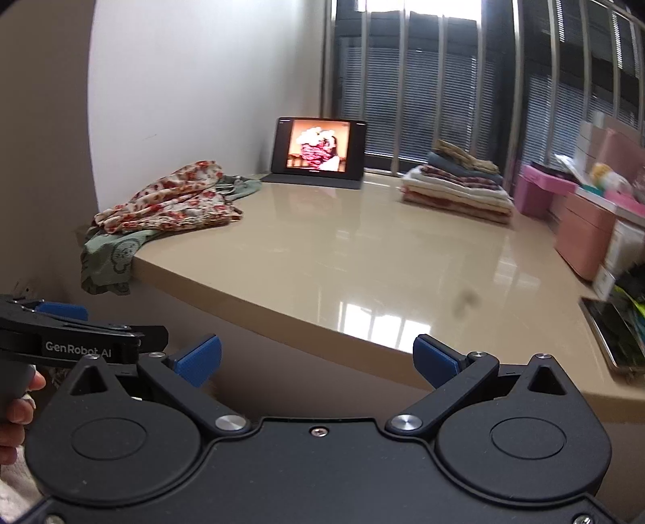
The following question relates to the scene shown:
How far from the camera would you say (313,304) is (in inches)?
12.26

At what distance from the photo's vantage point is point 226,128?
0.737 metres

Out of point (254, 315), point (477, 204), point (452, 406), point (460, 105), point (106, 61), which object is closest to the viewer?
point (452, 406)

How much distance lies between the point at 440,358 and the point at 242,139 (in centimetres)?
85.8

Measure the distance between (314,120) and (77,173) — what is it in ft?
2.264

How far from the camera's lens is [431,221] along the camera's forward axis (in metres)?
0.579

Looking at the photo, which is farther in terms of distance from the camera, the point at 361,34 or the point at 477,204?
the point at 361,34

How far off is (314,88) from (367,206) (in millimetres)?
685

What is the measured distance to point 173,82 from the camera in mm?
529

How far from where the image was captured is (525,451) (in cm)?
3.9

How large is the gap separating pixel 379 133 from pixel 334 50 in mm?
373

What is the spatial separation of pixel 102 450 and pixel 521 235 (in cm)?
71.8

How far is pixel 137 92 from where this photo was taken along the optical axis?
45.7cm

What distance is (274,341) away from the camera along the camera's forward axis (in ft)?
1.112

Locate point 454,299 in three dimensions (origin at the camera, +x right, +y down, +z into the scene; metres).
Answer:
(0.161, 0.044, 0.327)

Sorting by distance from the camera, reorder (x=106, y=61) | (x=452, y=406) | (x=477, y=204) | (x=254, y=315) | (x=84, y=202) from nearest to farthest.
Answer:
(x=452, y=406)
(x=254, y=315)
(x=106, y=61)
(x=84, y=202)
(x=477, y=204)

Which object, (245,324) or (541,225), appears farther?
(541,225)

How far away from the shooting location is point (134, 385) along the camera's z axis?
0.072m

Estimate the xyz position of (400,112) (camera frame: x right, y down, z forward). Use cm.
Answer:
(27.4, -49.5, 87.8)

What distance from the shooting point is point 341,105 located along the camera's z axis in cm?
101.5

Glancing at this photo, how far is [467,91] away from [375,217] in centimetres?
67.3

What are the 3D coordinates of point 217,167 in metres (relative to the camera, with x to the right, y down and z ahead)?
(-0.241, -0.226, 0.662)

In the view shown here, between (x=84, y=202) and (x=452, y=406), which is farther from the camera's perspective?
(x=84, y=202)
